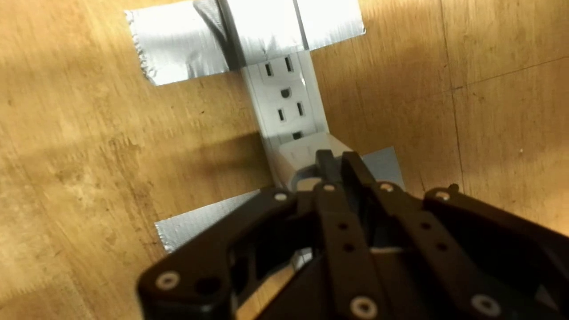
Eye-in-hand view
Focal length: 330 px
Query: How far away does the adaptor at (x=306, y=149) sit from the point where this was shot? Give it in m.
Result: Close to 0.191 meters.
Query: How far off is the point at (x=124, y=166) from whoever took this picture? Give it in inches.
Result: It's about 8.9 inches away.
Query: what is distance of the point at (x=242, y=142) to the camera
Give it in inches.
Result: It's roughly 9.2 inches from the lens.
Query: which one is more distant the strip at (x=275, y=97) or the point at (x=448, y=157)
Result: Farther: the point at (x=448, y=157)
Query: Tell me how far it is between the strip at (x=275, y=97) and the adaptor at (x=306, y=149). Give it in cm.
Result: Somewhere around 4.0 centimeters.
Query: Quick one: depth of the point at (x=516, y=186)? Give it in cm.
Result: The camera is 27.6 centimeters from the point at (x=516, y=186).
